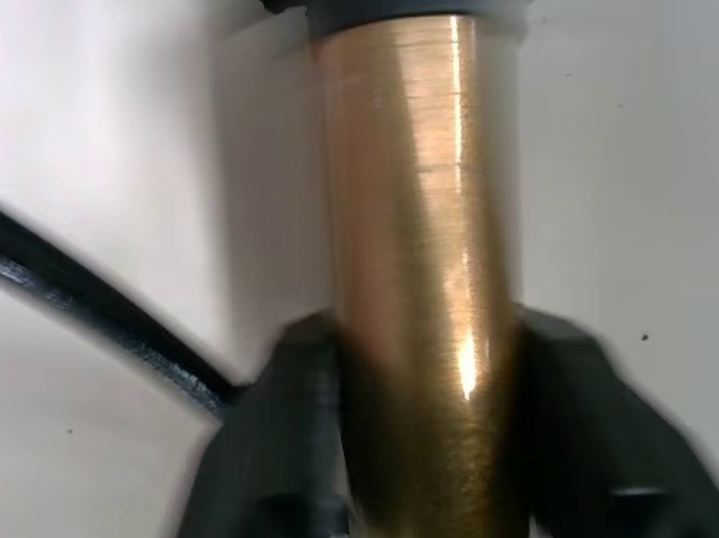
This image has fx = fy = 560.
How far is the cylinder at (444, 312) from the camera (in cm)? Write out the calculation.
True span ≈ 2.4 cm
Opposite edges: (338, 320), (511, 308)
Span in pixels = √((511 - 338)² + (320 - 308)²) = 173 px
Distance from the camera = focal length × true span / span in pixels = 560 × 2.4 / 173 = 7.8 cm
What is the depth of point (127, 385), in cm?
10.0
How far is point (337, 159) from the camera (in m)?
0.076
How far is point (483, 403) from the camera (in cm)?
7.4
